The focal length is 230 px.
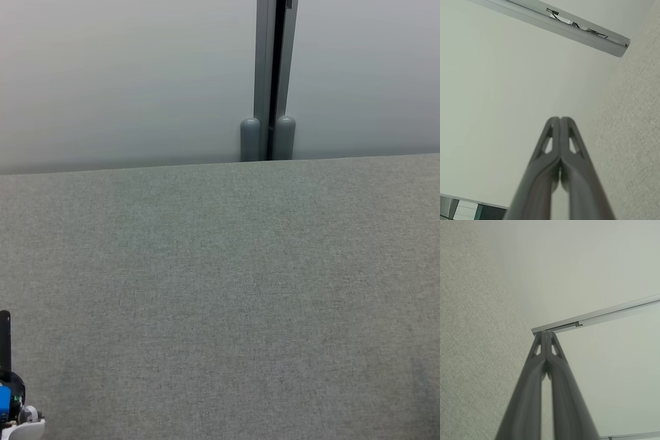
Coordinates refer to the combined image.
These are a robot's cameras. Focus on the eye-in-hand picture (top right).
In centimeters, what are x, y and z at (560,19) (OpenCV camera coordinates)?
(2.8, -25.6, 64.2)

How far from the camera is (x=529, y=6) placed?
2.045 feet

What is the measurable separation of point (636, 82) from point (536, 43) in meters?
0.443

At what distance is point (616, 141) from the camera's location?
30.1cm

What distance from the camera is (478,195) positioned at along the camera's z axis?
1.200 metres

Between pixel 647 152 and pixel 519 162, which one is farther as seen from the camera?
pixel 519 162

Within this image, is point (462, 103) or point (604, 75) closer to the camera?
point (604, 75)

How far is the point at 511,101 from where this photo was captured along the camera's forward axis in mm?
821

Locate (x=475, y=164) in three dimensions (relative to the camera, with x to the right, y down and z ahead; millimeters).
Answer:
(-337, 246, 1046)

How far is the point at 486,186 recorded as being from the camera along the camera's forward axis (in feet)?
3.777

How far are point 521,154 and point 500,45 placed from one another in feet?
1.595

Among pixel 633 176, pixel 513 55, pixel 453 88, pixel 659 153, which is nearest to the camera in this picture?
pixel 659 153

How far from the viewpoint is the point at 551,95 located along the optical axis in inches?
31.22

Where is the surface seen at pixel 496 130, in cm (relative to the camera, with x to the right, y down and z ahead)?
(-21.1, 7.9, 90.8)

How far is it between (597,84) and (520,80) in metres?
0.257

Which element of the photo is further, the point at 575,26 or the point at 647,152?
the point at 575,26

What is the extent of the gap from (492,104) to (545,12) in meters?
0.376

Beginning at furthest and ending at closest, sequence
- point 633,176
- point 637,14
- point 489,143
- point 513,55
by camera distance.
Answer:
point 489,143, point 513,55, point 637,14, point 633,176

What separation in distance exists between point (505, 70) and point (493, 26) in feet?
0.460

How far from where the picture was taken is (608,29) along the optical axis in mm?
647

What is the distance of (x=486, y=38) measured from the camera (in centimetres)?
68.3

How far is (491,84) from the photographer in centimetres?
78.0

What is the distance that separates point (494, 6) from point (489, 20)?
0.045 meters
